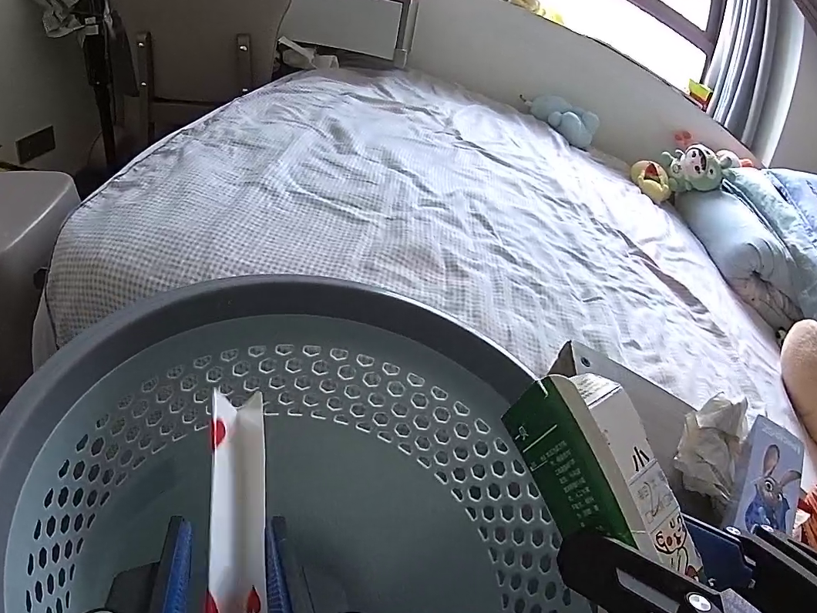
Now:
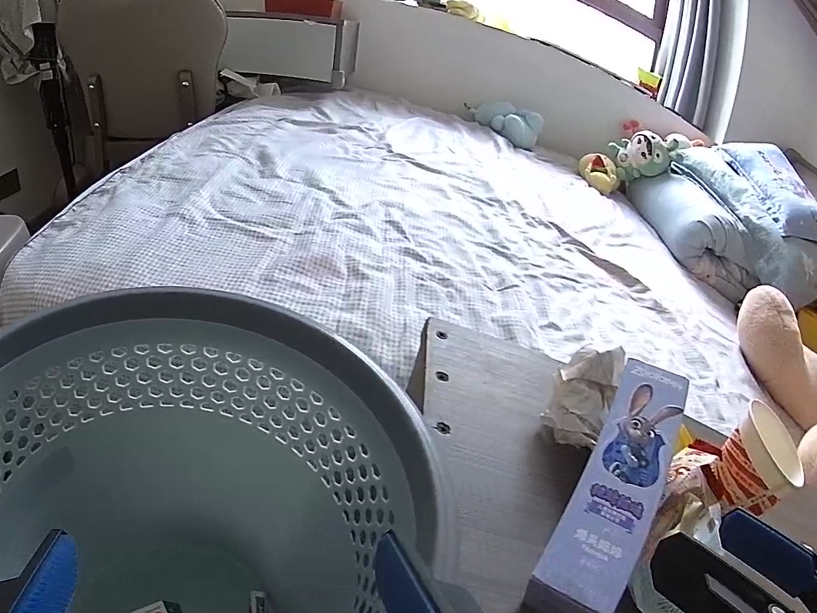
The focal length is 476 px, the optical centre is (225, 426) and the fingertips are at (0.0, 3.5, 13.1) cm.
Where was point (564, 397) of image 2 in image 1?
[699, 444]
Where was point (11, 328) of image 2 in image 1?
[121, 318]
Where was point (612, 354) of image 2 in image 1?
[740, 405]
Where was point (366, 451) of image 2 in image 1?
[520, 468]
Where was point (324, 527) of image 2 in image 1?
[452, 545]
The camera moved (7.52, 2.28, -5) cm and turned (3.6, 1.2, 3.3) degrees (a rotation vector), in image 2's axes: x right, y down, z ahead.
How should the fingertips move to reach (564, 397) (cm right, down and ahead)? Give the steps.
Match in image 1: (699, 444)
Lens distortion: too large to triangulate
Depth ≈ 22.8 cm
Right of the camera ≈ 20.0 cm
Down from the camera ≈ -1.7 cm
From the fingertips = (right, down, depth) - fingertips = (20.0, -1.7, 22.8) - (0.0, 3.5, 13.1) = (20.0, -5.2, 9.7) cm
Between the fingers? no
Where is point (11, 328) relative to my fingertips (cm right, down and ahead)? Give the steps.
Match in image 1: (121, 318)
Lens distortion: too large to triangulate
Depth ≈ 24.1 cm
Right of the camera ≈ -11.9 cm
Down from the camera ≈ -5.5 cm
From the fingertips = (right, down, depth) - fingertips = (-11.9, -5.5, 24.1) - (0.0, 3.5, 13.1) = (-11.9, -9.0, 11.0) cm
Between the fingers? no
